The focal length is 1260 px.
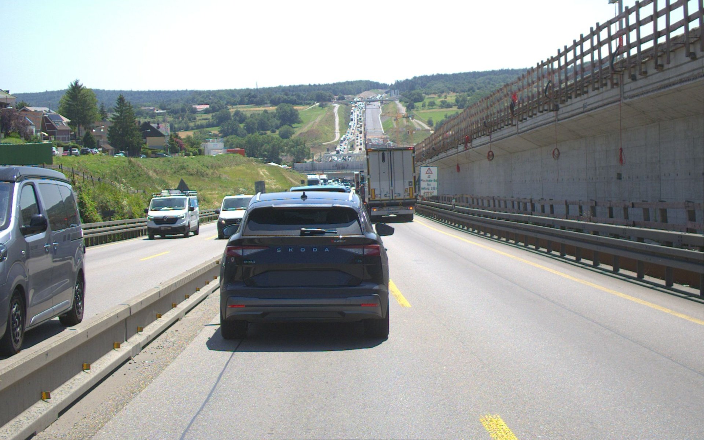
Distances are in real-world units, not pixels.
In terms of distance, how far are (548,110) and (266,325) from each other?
37.2 metres

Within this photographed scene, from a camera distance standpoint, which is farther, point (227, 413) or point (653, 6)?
point (653, 6)

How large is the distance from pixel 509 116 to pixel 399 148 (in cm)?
867

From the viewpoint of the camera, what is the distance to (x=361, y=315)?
12.5 meters

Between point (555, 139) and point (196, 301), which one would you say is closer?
point (196, 301)

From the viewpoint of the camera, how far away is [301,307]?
1242 centimetres

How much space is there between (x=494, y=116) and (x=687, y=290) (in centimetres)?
4626

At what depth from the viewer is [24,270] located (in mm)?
13045

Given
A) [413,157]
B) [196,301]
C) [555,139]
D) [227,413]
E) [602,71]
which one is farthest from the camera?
[413,157]

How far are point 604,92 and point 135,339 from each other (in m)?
27.7

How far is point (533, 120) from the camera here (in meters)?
52.3

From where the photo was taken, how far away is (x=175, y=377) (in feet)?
35.9

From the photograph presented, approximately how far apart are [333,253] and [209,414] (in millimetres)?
3736

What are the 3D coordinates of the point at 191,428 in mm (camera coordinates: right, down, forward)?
(-1063, 1420, 8443)

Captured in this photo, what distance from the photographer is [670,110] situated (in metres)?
32.7

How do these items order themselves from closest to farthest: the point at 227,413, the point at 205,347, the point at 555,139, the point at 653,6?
the point at 227,413
the point at 205,347
the point at 653,6
the point at 555,139

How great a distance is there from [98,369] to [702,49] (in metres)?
20.3

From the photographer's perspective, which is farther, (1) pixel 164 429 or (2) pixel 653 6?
(2) pixel 653 6

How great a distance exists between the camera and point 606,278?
23081 millimetres

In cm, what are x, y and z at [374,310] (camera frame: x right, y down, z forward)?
(25, 93, 1253)

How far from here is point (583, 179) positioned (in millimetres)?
46962

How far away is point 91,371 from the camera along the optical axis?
999 centimetres

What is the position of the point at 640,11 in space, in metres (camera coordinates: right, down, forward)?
(7.48, -5.21, 32.36)
